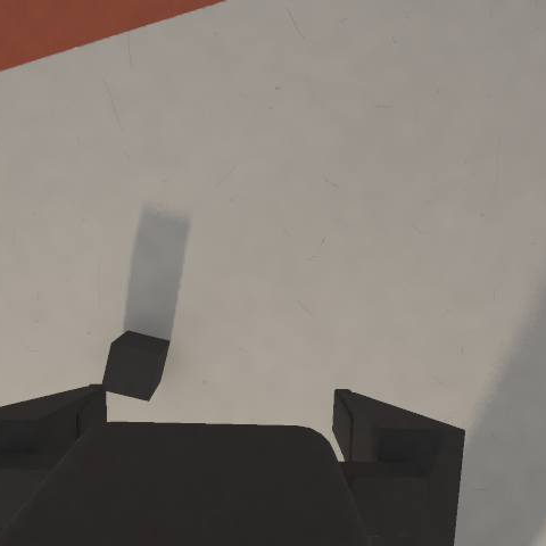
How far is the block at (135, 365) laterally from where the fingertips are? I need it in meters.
Close to 0.054 meters to the left.

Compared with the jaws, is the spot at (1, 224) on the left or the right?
Left, that's it.

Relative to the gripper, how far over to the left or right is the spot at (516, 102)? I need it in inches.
7.2 inches to the right, approximately.

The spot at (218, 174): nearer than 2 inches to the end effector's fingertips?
No.

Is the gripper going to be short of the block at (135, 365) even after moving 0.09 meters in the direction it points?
No.

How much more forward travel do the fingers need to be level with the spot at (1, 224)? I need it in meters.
Something like 0.093 meters.

